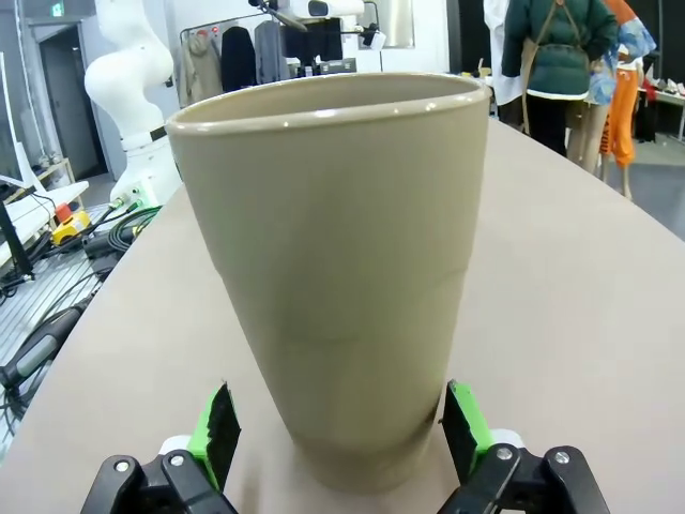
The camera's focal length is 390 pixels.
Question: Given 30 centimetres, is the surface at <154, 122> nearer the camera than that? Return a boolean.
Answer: false

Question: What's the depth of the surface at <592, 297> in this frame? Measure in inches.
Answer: 9.8 inches

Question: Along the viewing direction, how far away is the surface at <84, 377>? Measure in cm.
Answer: 22.5 centimetres

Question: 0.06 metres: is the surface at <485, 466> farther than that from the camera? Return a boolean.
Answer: true

